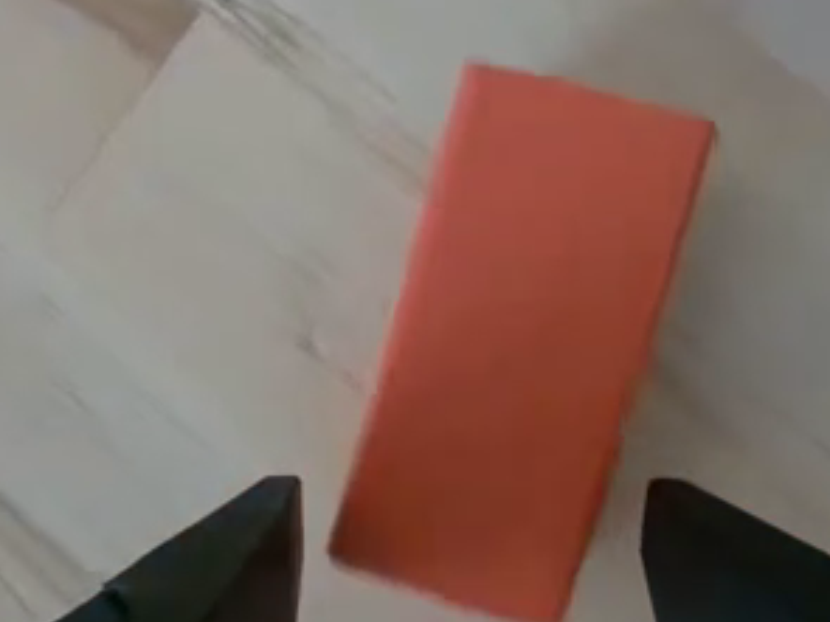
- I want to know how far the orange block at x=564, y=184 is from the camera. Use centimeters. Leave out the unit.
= 9.8
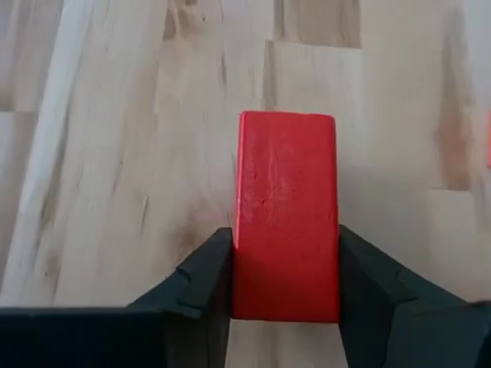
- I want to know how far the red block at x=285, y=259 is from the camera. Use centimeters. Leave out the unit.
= 8.8
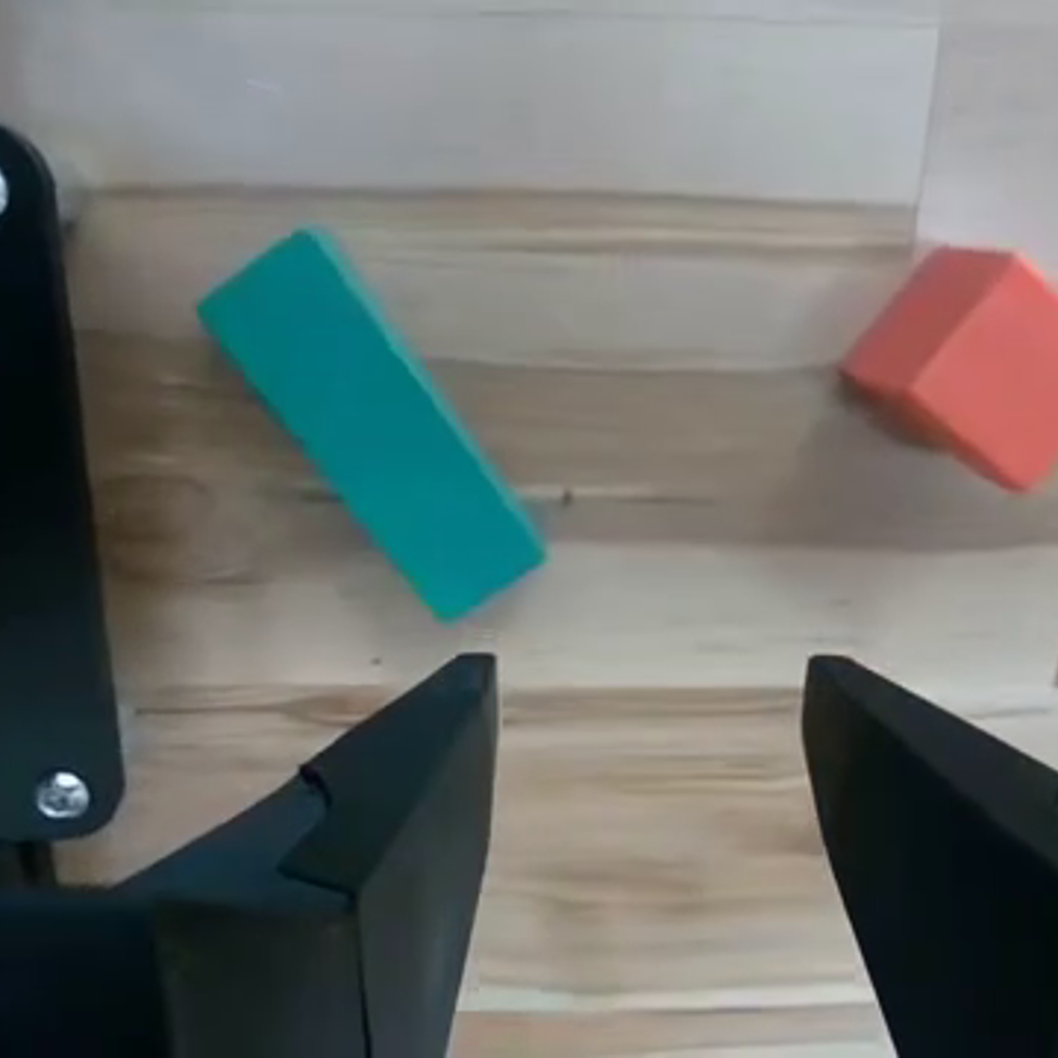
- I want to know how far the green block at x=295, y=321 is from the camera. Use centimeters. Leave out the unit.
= 16.1
